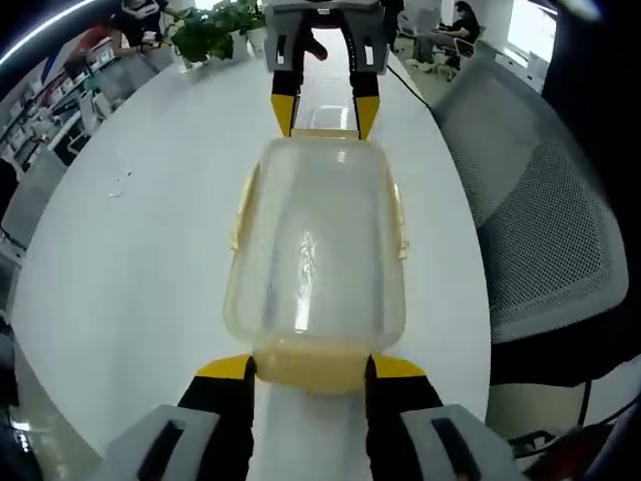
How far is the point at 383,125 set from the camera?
0.352 m

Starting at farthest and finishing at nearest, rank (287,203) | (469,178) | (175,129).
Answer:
(175,129), (469,178), (287,203)

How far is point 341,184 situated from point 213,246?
6.54 inches

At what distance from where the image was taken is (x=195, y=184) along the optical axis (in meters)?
0.304

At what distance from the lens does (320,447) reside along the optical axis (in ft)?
0.489

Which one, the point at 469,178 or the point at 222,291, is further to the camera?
the point at 469,178

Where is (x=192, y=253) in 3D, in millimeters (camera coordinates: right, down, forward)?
(-153, 14, 250)

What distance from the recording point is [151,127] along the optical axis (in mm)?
435

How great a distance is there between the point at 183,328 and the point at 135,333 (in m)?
0.082

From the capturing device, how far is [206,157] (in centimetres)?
33.4

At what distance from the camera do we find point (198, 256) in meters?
0.247

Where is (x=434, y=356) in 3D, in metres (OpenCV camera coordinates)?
(0.109, 0.111, 0.185)

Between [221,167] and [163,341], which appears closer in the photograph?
[163,341]

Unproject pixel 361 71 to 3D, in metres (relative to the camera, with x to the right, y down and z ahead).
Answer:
(0.033, -0.138, 0.152)

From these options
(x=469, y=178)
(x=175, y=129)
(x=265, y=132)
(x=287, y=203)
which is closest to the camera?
(x=287, y=203)

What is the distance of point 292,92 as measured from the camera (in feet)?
0.556

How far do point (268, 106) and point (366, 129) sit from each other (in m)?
0.307

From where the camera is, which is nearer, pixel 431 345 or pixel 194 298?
pixel 431 345

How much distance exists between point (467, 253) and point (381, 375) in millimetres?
213

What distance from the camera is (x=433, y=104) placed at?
383 millimetres

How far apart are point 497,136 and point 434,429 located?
382 mm

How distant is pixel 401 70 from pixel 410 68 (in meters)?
2.666

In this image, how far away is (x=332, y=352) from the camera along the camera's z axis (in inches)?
4.39
